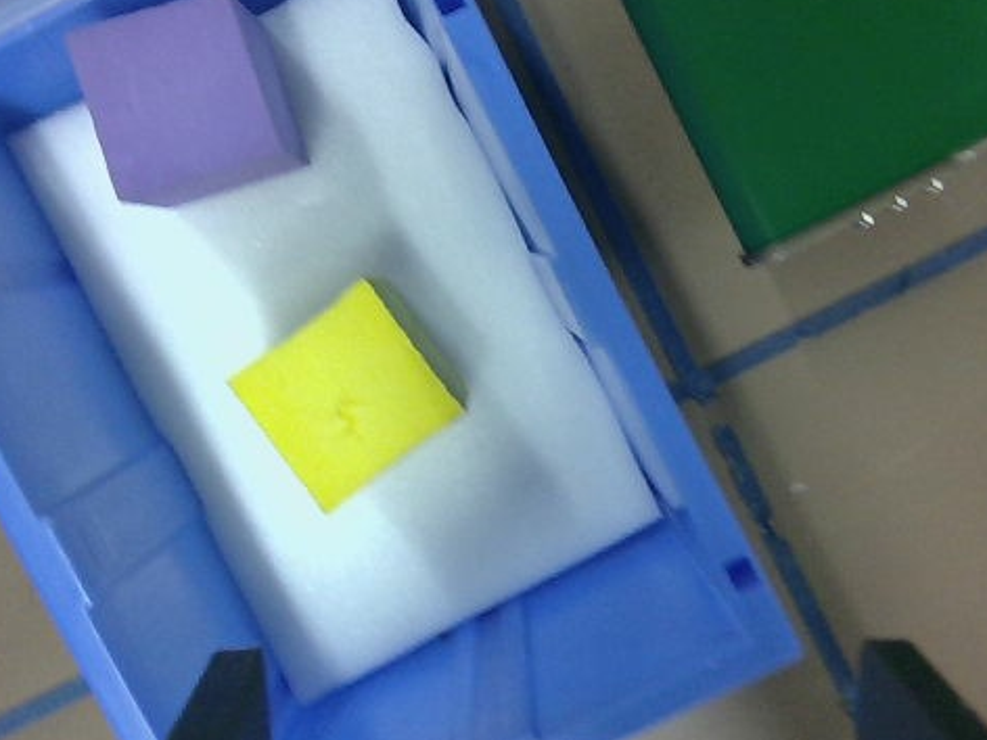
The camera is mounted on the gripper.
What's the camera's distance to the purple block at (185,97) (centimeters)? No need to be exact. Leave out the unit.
35
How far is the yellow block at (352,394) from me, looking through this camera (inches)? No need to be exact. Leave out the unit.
14
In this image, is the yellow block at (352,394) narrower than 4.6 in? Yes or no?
Yes.
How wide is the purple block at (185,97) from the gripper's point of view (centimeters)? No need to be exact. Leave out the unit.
7
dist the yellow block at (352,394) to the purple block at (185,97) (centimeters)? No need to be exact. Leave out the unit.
12
